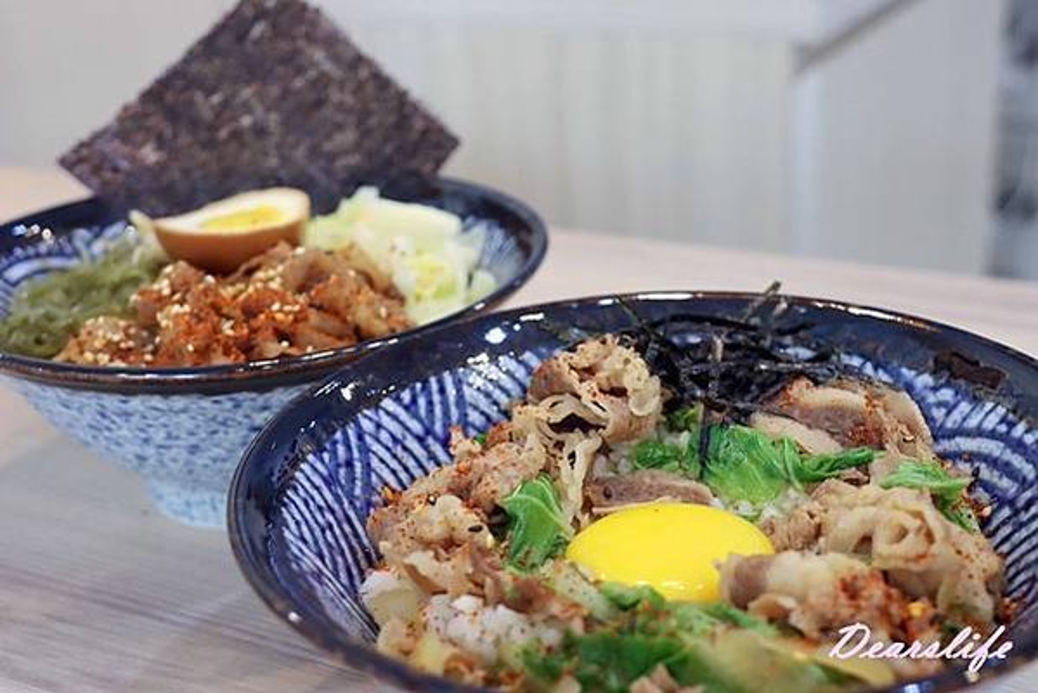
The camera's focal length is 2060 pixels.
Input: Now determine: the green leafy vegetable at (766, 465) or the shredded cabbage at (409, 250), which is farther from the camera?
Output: shredded cabbage
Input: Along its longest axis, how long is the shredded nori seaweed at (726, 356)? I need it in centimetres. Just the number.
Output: 7.6
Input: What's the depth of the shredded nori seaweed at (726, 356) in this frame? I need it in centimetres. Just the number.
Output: 49.7
